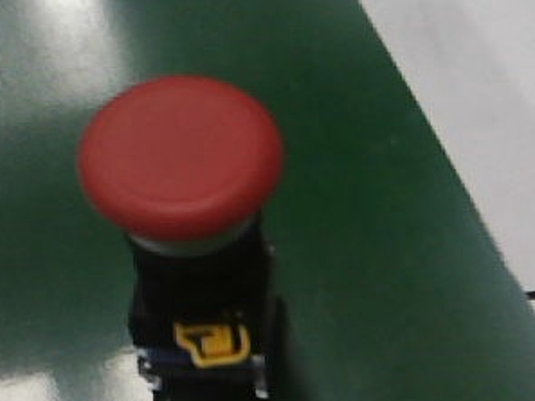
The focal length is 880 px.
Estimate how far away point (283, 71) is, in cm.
27.2
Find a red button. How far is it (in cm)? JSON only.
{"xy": [179, 159], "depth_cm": 12.5}
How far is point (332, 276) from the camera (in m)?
0.23
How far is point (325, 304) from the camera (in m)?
0.23
